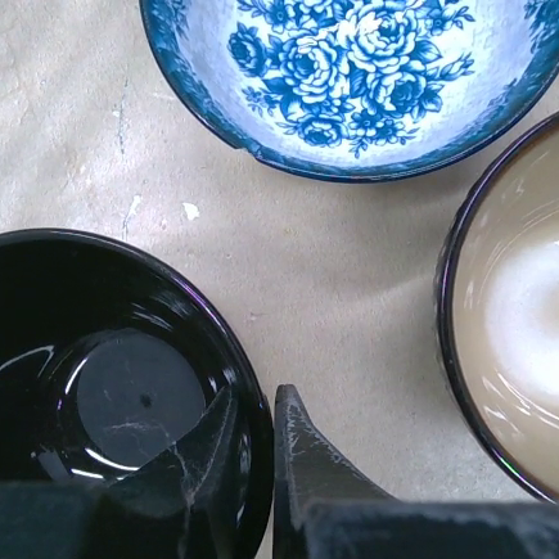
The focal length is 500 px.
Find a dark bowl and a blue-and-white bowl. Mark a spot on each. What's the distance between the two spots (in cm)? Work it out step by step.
Dark bowl: at (49, 354), depth ≈ 15.9 cm
Blue-and-white bowl: at (350, 90), depth ≈ 17.6 cm
Difference across the image ≈ 13.4 cm
Depth difference = 17.6 - 15.9 = 1.7 cm
Straight-line distance = sqrt(difference across the image^2 + depth difference^2) = sqrt(13.4^2 + 1.7^2) = 13.5 cm
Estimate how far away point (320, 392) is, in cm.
18.3
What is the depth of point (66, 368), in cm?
16.5
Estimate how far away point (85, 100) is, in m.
0.191
